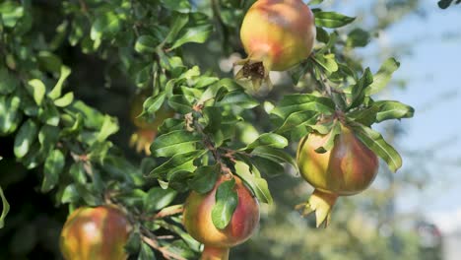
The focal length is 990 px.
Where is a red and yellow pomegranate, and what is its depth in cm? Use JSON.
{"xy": [334, 170], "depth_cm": 89.8}
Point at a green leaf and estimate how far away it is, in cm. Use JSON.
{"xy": [302, 104], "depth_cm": 96.2}
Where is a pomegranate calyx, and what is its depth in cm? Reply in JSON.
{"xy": [319, 207], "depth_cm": 94.8}
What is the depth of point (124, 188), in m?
1.168
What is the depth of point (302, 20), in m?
0.922
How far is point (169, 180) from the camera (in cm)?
93.5
